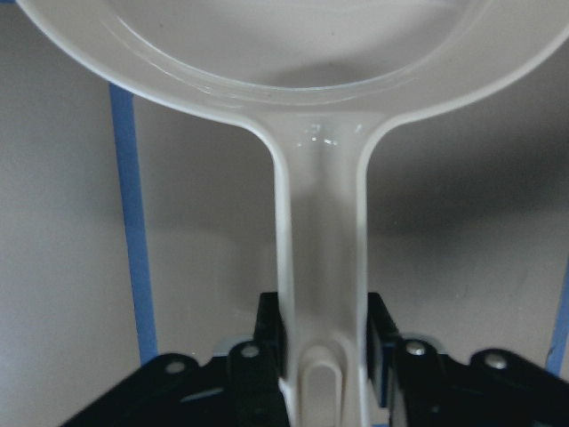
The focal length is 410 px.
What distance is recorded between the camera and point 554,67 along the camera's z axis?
20.5 centimetres

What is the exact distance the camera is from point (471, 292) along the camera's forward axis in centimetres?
22.7

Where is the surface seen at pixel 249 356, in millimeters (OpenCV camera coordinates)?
(-10, 35, 101)

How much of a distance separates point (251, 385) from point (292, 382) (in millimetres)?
51

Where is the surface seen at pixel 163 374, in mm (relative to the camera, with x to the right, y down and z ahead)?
(-29, 37, 94)

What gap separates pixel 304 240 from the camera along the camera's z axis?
0.147 m

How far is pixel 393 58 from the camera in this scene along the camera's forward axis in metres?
0.174

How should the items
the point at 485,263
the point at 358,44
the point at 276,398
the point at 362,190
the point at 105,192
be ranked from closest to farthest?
the point at 276,398 → the point at 362,190 → the point at 358,44 → the point at 105,192 → the point at 485,263

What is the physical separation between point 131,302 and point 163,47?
0.421 feet

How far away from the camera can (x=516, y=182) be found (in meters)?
0.216

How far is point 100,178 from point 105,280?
5.3cm

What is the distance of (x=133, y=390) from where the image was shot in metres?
0.089

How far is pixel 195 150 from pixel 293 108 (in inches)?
2.66

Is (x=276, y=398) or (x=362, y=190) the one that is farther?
(x=362, y=190)

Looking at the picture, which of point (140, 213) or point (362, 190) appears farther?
point (140, 213)

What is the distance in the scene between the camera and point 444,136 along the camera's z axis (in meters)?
0.208

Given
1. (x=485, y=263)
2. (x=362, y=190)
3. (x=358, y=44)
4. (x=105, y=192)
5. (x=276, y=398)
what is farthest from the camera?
(x=485, y=263)

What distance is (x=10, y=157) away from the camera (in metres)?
0.197

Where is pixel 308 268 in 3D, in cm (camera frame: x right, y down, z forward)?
(0.7, 2.0, 14.8)

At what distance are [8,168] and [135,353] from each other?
0.113 meters

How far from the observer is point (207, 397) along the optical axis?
0.091 meters

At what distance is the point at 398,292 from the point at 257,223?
0.086 metres

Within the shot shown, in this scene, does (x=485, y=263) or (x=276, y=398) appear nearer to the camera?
(x=276, y=398)
